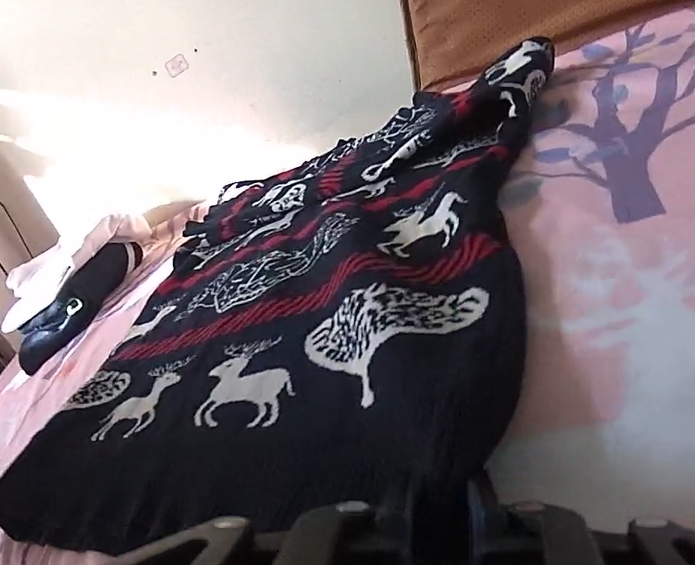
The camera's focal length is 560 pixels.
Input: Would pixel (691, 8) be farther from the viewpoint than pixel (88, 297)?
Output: no
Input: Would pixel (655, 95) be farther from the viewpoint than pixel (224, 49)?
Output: no
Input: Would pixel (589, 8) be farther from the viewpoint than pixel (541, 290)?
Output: yes
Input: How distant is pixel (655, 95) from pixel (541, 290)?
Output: Straight line: 20.1 centimeters.
